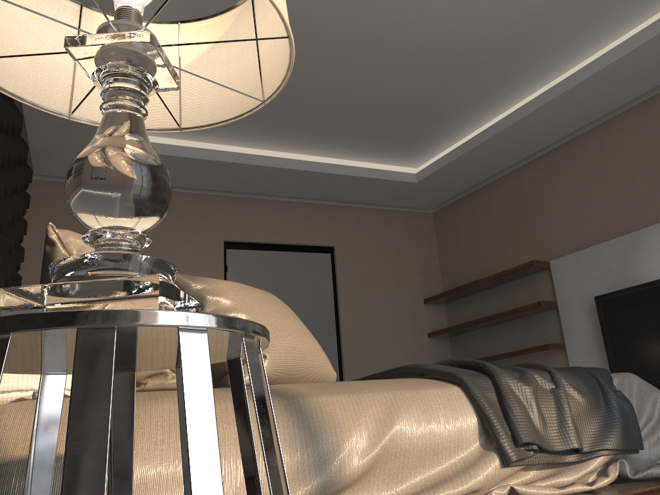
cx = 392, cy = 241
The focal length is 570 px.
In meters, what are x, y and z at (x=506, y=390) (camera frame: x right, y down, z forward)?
(0.30, 0.39, 1.50)

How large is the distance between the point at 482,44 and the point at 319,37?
1018mm

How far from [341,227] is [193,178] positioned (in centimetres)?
140

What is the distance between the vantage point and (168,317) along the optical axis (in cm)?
55

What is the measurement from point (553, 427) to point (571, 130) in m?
3.34

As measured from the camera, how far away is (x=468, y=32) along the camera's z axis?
11.3ft

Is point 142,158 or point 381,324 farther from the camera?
point 381,324

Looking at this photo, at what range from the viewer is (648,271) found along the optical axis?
3.86m

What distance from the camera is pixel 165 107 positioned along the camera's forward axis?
1020mm

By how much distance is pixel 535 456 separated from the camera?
1.44 metres

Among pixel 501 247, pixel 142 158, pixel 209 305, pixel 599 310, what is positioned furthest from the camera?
pixel 501 247

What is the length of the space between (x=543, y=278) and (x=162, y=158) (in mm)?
3087

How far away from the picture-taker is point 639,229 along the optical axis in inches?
157

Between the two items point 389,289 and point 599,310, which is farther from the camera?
point 389,289

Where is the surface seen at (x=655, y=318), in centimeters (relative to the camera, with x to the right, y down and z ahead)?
(169, 49, 364)

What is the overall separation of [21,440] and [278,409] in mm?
478

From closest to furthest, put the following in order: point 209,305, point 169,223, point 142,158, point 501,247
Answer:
point 142,158 < point 209,305 < point 169,223 < point 501,247

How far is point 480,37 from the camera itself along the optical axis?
11.4 ft

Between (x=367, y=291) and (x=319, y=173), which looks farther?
(x=367, y=291)

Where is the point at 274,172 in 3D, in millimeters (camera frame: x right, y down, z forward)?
(-952, -560, 4572)

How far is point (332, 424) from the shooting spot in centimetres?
128

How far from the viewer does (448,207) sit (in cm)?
565

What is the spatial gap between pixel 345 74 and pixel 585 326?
2.50 meters
